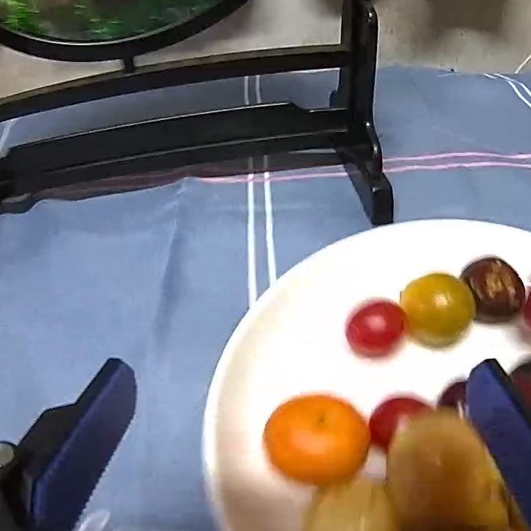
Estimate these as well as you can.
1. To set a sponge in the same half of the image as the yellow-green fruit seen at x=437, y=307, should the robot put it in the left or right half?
right
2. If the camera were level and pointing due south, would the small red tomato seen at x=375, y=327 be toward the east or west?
west
